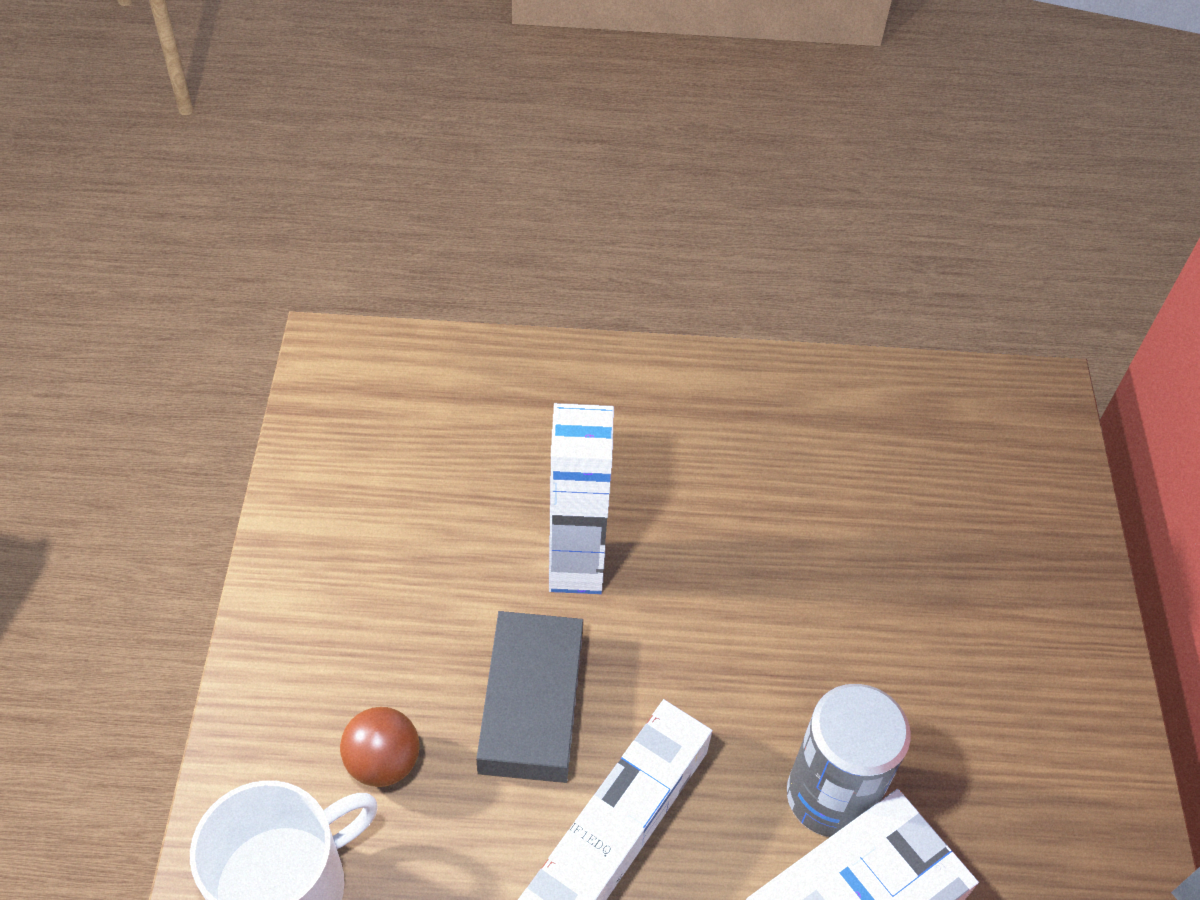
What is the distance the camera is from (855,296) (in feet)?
7.993

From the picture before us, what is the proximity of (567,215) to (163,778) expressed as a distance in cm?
122.4

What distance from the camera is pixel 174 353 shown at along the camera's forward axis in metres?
2.300

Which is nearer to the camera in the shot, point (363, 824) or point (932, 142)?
point (363, 824)

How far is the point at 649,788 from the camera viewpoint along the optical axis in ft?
3.170

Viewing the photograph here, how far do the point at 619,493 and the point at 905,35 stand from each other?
80.28 inches

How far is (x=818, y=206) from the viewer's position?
256.8 cm

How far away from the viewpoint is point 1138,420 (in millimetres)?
1269

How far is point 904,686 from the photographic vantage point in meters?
1.068

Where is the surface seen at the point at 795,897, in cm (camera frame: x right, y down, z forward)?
(12.9, 29.6, 90.6)

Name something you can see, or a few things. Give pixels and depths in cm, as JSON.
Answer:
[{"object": "box", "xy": [530, 697], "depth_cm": 101.9}]

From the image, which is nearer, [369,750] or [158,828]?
[369,750]

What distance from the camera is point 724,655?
1.078 m

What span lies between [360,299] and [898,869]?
1.681 metres

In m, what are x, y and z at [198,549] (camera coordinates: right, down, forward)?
(-0.608, 0.151, 2.077)

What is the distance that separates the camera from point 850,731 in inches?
35.90

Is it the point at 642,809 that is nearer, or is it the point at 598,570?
the point at 642,809

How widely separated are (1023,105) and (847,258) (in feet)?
1.958
